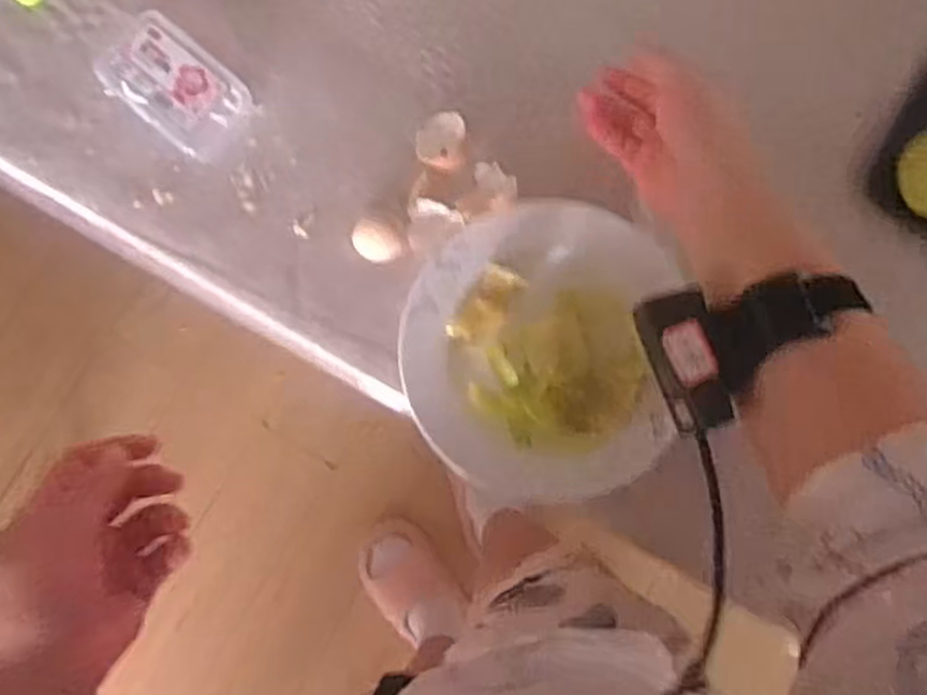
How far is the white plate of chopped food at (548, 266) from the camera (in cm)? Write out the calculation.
Edges: (547, 198), (545, 504)
True size ≈ 21.0 cm
Size in pixels = √((547 - 545)² + (504 - 198)²) = 306 px
Focal length ≈ 860 px
Depth = focal length × true size / size in pixels = 860 × 21.0 / 306 = 59.0 cm
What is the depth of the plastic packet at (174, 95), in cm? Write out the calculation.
Edges: (118, 37), (235, 138)
True size ≈ 10.3 cm
Size in pixels = √((235 - 118)² + (138 - 37)²) = 155 px
Depth = focal length × true size / size in pixels = 860 × 10.3 / 155 = 57.1 cm
